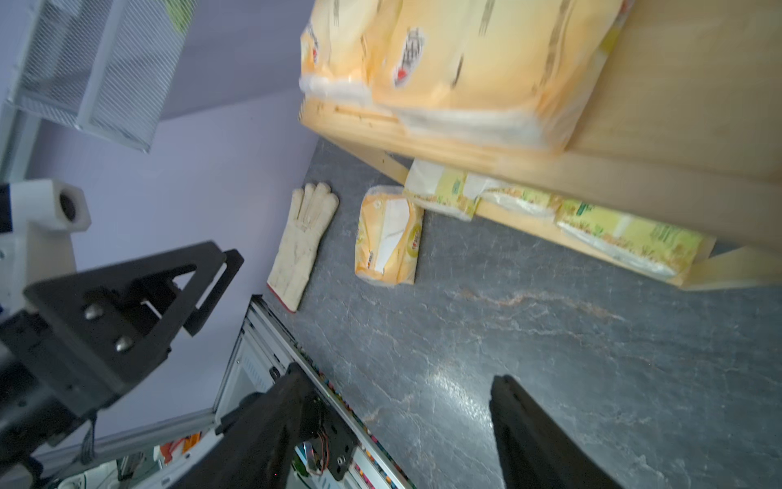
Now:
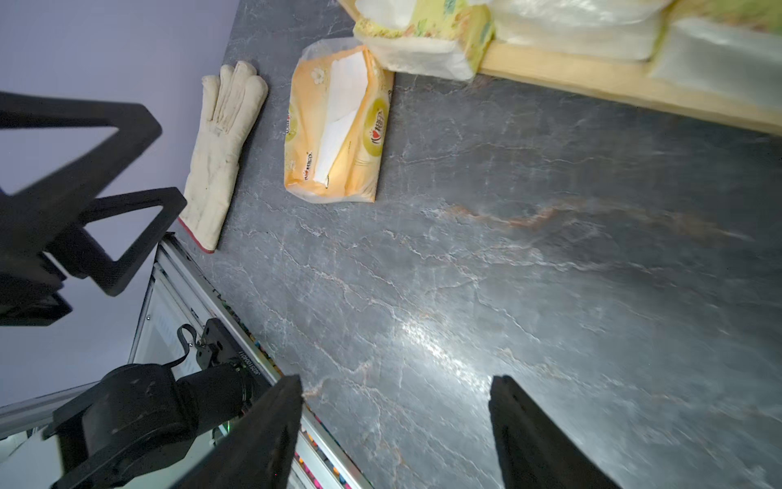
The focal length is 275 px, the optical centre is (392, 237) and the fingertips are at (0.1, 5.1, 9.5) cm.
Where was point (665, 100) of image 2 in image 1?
[569, 244]
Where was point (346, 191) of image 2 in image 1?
[397, 280]
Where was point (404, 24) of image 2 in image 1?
[430, 193]
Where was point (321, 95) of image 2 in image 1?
[379, 216]
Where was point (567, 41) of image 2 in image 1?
[517, 213]
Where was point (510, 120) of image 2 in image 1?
[496, 240]
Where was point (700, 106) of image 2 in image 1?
[586, 250]
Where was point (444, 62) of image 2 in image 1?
[453, 214]
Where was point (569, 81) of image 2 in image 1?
[522, 227]
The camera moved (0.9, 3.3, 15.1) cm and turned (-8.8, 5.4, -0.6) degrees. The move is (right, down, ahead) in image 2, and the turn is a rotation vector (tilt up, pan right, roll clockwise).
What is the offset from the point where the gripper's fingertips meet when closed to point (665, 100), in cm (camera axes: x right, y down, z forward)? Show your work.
Match in image 1: (569, 244)
Lens distortion: small
With the camera's turn undone = (569, 244) rotated by (8.8, -5.4, 0.6) degrees = (536, 204)
Shift in x = 536 - 665 = -129 px
Pixels from centre = 536 - 392 = 144 px
Depth = (focal length * move right - pixels from centre * move ahead) / shift = (275 * 0.9 - 144 * 15.1) / (-129) = (247.5 - 2174.4) / (-129) = -1926.9 / (-129) = 14.9 cm
Right of the camera ~ 14.9 cm
Down from the camera ~ -7.0 cm
From the fingertips = (right, down, depth) - fingertips = (14.9, -7.0, 14.9) - (0.1, 5.1, 9.5) = (14.8, -12.1, 5.4) cm
Would closing now pinch that exact spot? no
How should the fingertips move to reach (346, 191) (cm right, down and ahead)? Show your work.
Match in image 1: (397, 280)
Lens distortion: small, but non-square pixels can throw off triangulation
Estimated depth ~ 23.6 cm
Right of the camera ~ -3.9 cm
Down from the camera ~ -3.7 cm
From the fingertips = (right, down, depth) - fingertips = (-3.9, -3.7, 23.6) - (0.1, 5.1, 9.5) = (-4.0, -8.8, 14.1) cm
Would closing now pinch that exact spot? no
